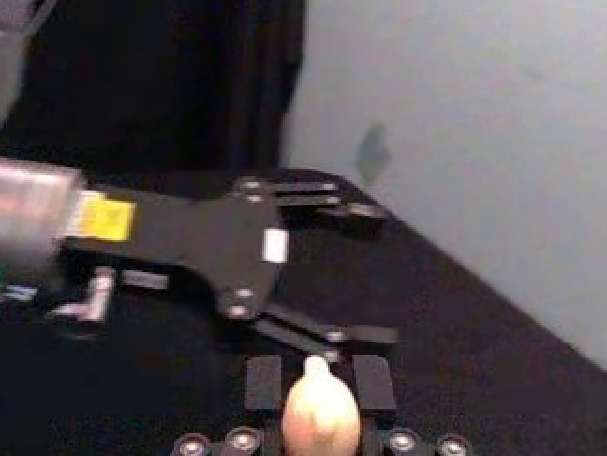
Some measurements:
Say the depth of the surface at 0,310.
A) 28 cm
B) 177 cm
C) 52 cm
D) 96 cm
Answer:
C
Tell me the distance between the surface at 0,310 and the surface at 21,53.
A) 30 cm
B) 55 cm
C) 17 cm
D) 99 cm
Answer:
A
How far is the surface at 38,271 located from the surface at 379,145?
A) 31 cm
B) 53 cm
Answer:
B
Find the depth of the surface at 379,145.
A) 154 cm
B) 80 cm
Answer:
B
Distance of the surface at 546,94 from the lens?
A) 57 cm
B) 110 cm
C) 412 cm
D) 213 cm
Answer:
A
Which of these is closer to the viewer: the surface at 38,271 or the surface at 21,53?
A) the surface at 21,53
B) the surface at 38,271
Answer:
A
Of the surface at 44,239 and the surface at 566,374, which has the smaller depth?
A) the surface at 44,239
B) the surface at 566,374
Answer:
A
